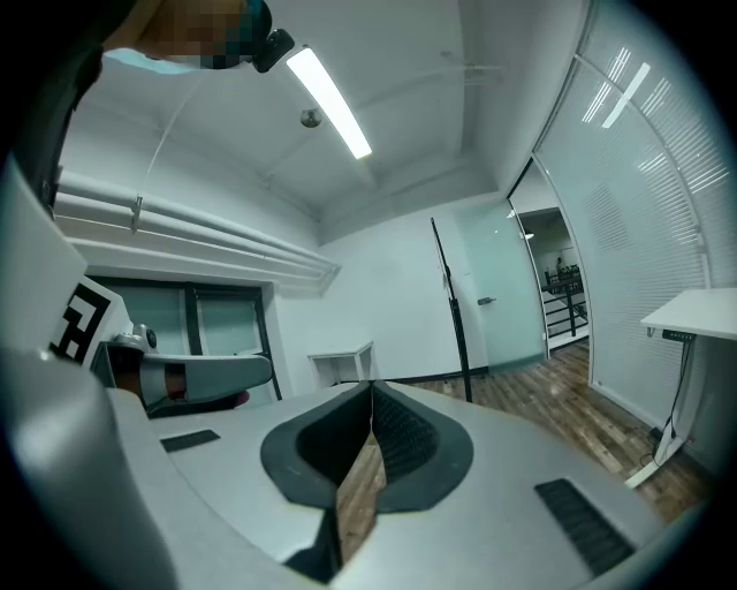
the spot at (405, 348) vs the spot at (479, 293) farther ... The spot at (405, 348)
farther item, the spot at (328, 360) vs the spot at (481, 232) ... The spot at (328, 360)
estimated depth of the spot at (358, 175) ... 8.0 feet
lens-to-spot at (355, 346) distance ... 8.1 feet
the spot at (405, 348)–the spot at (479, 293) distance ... 4.3 feet
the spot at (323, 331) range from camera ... 9.5 feet
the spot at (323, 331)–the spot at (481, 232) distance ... 9.6 feet
